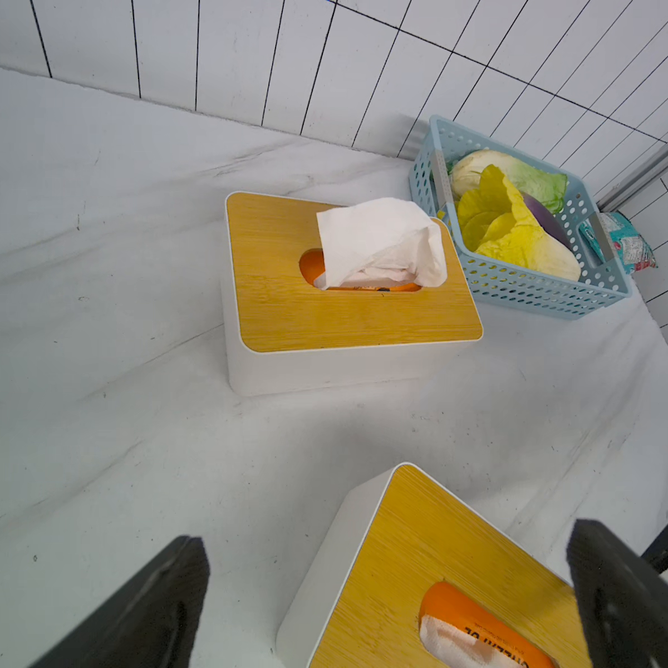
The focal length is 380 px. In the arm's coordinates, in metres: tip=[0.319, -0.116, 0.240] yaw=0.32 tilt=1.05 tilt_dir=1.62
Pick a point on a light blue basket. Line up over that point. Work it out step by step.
Light blue basket: pixel (537, 289)
Going straight down, the gripper lands at: (236, 562)
Offset right in the picture ~ 0.305 m
Offset up in the picture ~ 0.276 m
Picture right, in the arm's axes = (cos(yaw), sin(yaw)) = (cos(0.32), sin(0.32)) = (0.949, 0.315)
Picture up, in the arm's axes = (-sin(yaw), cos(yaw)) = (-0.315, 0.949)
Move = offset right * picture right + offset up * picture up = 0.305 * (0.949, 0.315) + 0.276 * (-0.315, 0.949) = (0.203, 0.358) m
Goal = tip + move = (0.319, -0.116) + (0.203, 0.358) = (0.522, 0.242) m
Length of the move = sqrt(0.203**2 + 0.358**2) = 0.412 m
Lined up already (within 0.02 m)? 0.412 >= 0.02, so no
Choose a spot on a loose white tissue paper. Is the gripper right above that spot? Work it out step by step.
Loose white tissue paper: pixel (378, 237)
Going straight down, the gripper lands at: (236, 562)
Offset right in the picture ~ 0.046 m
Offset up in the picture ~ 0.187 m
Picture right, in the arm's axes = (cos(yaw), sin(yaw)) = (cos(0.32), sin(0.32)) = (0.949, 0.315)
Picture up, in the arm's axes = (-sin(yaw), cos(yaw)) = (-0.315, 0.949)
Move = offset right * picture right + offset up * picture up = 0.046 * (0.949, 0.315) + 0.187 * (-0.315, 0.949) = (-0.015, 0.192) m
Goal = tip + move = (0.319, -0.116) + (-0.015, 0.192) = (0.304, 0.076) m
Length of the move = sqrt((-0.015)**2 + 0.192**2) = 0.193 m
Lined up (within 0.02 m)? 0.193 >= 0.02, so no
